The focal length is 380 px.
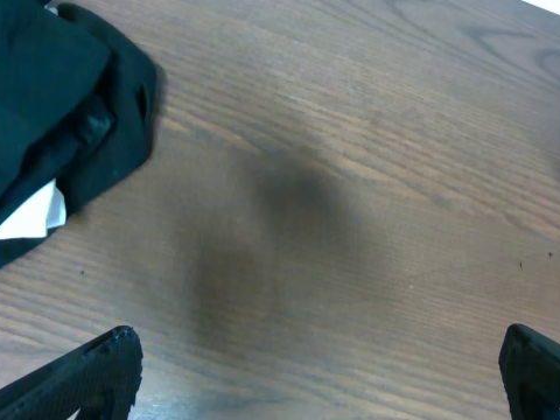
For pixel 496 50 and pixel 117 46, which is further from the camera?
pixel 496 50

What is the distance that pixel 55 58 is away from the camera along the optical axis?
235 millimetres

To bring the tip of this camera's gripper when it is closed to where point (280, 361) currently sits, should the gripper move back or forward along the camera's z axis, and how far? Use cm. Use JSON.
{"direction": "forward", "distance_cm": 17.4}

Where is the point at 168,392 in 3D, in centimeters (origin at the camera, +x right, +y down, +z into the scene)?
(-7.2, 11.9, 25.2)

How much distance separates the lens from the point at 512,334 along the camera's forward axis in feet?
0.282

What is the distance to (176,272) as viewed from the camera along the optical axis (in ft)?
0.925

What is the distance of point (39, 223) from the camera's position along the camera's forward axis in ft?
0.754

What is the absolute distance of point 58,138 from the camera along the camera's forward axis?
0.237 m

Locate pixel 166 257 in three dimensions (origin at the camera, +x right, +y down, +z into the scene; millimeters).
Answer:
(-82, 35, 285)

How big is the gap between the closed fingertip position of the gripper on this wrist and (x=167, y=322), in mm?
198

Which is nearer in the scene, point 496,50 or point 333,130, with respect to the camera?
point 333,130

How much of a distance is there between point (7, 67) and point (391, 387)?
1.032 feet

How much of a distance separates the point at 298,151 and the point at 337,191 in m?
0.051

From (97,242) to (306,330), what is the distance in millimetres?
163

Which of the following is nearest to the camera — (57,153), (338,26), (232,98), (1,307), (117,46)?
(57,153)

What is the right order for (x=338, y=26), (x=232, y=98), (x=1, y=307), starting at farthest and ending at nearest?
1. (x=338, y=26)
2. (x=232, y=98)
3. (x=1, y=307)

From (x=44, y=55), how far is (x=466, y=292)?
344 millimetres

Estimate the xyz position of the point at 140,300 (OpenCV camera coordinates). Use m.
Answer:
(-0.096, 0.063, 0.271)

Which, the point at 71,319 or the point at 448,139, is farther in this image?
the point at 448,139

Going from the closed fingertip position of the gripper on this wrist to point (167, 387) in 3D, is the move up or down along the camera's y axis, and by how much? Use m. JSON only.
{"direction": "down", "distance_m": 0.082}

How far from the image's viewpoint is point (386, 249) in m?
0.314

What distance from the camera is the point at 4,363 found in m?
0.246

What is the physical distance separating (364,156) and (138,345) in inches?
11.19

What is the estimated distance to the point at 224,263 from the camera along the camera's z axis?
29.0 cm

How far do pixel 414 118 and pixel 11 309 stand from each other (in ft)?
1.196

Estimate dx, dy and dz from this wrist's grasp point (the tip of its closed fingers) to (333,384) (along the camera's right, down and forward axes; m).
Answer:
(0.030, 0.091, 0.173)

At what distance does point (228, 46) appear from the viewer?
1.212 feet
